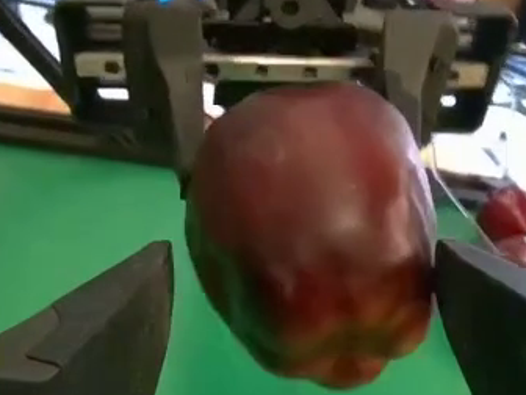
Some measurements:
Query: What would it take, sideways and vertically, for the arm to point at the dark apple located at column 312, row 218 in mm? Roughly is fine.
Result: 0 left / 10 up
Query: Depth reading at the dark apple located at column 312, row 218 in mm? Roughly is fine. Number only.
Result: 105
